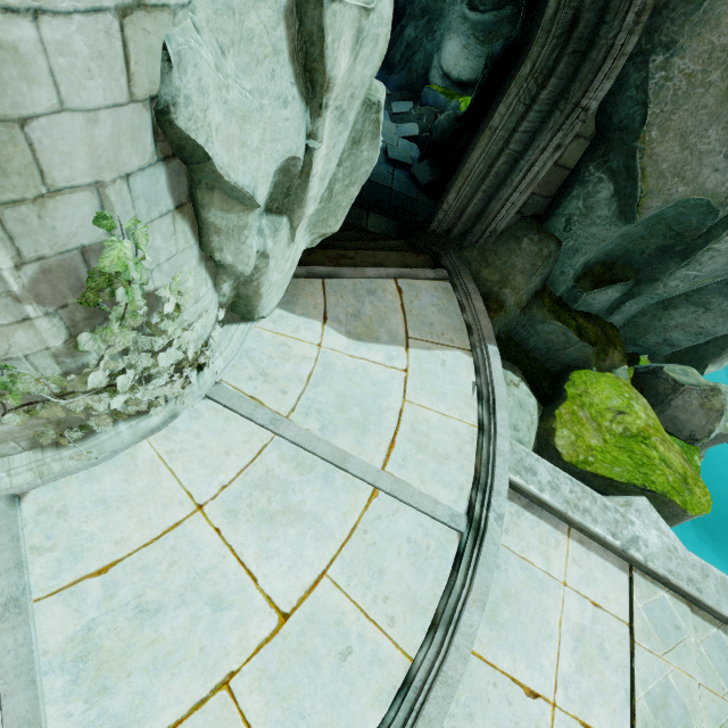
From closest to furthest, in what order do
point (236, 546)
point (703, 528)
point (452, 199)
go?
point (236, 546) < point (452, 199) < point (703, 528)

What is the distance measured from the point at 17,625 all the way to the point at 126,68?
4.17 meters

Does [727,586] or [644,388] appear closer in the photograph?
[727,586]

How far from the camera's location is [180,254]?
3.05m

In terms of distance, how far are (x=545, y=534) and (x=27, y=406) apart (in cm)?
614

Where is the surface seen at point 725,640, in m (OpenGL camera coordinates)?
(5.17, -3.96, -5.21)

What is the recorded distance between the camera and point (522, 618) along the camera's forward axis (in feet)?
14.7

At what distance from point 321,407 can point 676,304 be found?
829 centimetres

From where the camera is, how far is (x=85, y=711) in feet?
9.53

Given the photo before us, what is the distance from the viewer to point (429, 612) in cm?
409

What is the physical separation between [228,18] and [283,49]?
518 mm

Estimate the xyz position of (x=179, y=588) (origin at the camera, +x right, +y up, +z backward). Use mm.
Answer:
(-1770, -2152, -3486)

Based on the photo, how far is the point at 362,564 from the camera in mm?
4117

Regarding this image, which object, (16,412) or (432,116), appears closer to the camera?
(16,412)

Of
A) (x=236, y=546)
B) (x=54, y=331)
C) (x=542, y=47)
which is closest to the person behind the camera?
(x=54, y=331)

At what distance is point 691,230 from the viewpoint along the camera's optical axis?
6.25 meters

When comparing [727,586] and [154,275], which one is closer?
[154,275]

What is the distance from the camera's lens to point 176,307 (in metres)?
3.10

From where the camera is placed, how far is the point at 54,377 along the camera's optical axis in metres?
2.72

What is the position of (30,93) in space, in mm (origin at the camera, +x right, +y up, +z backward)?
(-1468, 1188, -1601)

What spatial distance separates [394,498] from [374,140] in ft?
14.0

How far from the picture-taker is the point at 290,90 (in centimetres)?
275

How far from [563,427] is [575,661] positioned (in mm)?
3710
